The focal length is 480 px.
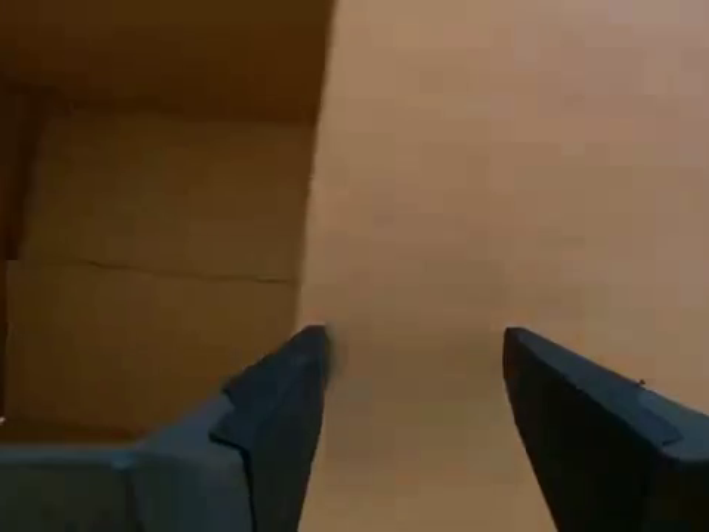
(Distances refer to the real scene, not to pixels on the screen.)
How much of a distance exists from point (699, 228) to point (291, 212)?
0.183 m

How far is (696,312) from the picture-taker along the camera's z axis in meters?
0.118

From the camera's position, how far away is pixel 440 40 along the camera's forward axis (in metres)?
0.123

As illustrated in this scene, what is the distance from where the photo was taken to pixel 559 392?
0.078 metres

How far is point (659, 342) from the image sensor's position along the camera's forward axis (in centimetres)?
11.8

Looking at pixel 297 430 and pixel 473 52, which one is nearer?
pixel 297 430

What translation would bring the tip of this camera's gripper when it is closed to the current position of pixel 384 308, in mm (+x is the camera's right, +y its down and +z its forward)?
(-7, -9, 12)

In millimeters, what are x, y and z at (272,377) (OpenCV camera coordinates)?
(-13, 18, 78)

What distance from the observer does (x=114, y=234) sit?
0.259 metres

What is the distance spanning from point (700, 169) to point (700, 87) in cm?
2.1

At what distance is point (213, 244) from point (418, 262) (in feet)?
0.533

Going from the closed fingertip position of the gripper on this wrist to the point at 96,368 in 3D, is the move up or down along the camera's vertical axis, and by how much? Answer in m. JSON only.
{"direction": "down", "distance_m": 0.034}

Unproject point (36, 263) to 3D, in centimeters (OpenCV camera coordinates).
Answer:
(-16.9, -0.1, 26.0)

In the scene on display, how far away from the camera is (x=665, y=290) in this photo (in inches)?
4.66

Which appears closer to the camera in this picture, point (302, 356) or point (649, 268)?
point (302, 356)

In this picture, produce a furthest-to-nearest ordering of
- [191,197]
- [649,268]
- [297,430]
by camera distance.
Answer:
[191,197] > [649,268] > [297,430]

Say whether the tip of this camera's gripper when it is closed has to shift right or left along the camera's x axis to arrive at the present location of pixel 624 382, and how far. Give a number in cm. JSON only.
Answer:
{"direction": "right", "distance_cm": 2.8}

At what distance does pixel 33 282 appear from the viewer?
0.852ft

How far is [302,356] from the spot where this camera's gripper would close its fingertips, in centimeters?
3.3

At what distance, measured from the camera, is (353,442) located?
119 millimetres

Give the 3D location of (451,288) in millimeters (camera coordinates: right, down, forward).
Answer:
(25, 6, 120)

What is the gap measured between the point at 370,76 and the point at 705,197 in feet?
0.303

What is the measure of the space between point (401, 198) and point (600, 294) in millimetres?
57

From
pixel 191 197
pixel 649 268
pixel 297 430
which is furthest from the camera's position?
pixel 191 197

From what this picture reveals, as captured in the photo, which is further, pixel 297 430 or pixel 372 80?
pixel 372 80

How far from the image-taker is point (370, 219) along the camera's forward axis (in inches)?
4.79
